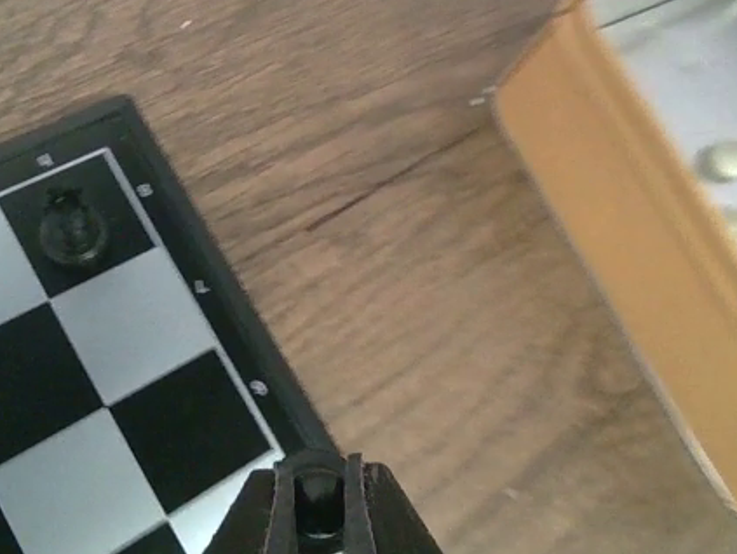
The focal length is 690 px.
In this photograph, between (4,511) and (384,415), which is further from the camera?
(384,415)

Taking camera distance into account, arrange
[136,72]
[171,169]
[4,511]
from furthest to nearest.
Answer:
[136,72] → [171,169] → [4,511]

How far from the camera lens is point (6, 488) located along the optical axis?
157 mm

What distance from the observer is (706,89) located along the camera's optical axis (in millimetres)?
278

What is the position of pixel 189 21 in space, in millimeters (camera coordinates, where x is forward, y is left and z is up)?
(223, 60, 86)

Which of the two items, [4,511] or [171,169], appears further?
[171,169]

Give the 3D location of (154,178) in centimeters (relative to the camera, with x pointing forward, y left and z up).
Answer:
(18.9, 6.1, 2.8)

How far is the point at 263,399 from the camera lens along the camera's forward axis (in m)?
0.181

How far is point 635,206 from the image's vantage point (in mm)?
210

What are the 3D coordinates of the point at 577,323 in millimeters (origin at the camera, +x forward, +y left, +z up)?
(235, -70, -15)

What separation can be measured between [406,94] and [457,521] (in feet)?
0.462

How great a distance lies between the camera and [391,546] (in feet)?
0.226

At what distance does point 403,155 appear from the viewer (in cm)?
23.3

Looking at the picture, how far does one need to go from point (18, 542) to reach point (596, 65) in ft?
0.649

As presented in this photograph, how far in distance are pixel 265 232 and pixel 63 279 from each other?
2.46 inches

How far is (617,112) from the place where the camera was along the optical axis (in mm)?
200

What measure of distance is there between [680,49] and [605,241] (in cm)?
10.6

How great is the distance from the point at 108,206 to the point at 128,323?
33mm

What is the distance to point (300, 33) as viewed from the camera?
23.4 centimetres

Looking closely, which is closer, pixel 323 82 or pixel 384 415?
pixel 384 415

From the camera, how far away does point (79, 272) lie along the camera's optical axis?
0.175 m

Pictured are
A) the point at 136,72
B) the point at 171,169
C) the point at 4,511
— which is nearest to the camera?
the point at 4,511

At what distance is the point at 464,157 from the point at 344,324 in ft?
0.247
